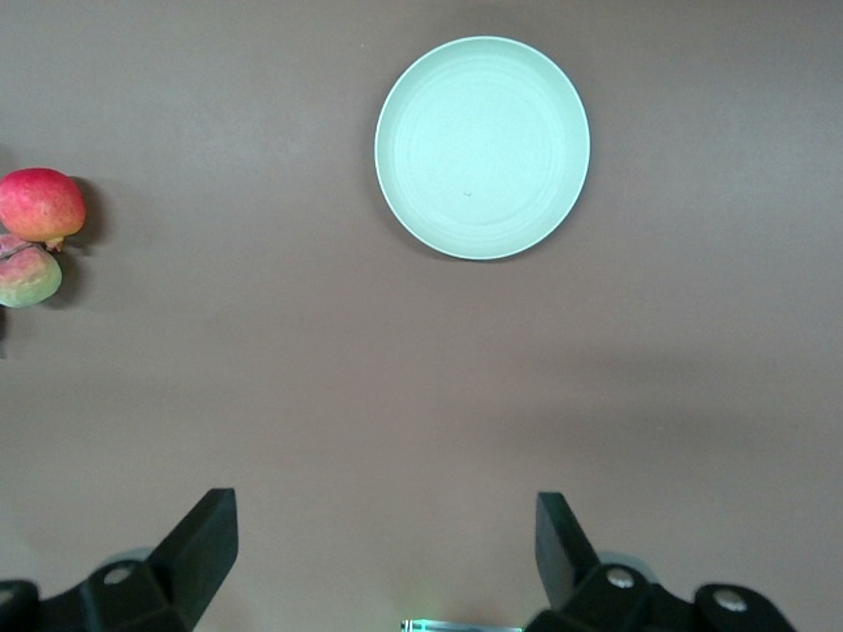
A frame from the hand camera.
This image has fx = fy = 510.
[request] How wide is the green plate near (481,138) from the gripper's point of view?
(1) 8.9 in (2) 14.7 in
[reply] (1) 8.9 in
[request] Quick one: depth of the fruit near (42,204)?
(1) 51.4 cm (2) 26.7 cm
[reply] (1) 51.4 cm
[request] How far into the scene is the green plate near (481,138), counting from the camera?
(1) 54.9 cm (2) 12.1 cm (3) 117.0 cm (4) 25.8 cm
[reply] (1) 54.9 cm
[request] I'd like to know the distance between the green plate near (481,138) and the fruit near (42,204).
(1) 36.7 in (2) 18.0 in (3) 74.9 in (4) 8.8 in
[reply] (2) 18.0 in
